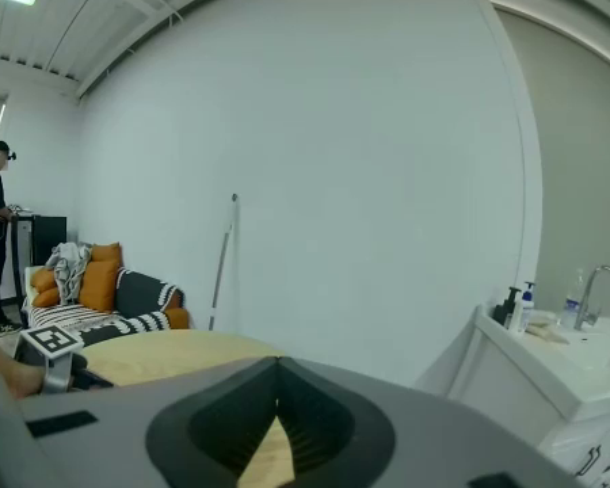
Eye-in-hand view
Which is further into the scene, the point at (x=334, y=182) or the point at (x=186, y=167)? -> The point at (x=186, y=167) is deeper.
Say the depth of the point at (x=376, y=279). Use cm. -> The depth is 69.3 cm.
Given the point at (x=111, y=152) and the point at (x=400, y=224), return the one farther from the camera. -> The farther one is the point at (x=111, y=152).
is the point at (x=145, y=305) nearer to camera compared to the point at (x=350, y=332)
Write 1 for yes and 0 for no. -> 0
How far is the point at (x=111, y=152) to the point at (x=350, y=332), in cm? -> About 206.3 cm, straight-line.
